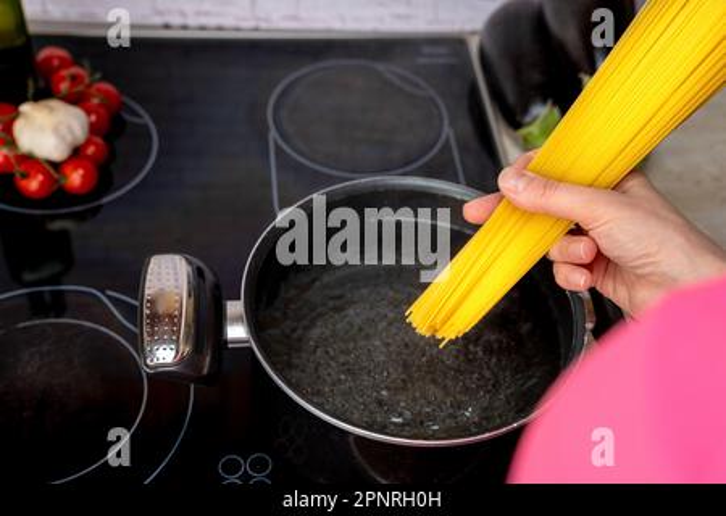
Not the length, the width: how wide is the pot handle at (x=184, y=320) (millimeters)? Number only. 80
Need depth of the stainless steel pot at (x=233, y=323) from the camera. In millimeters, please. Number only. 787
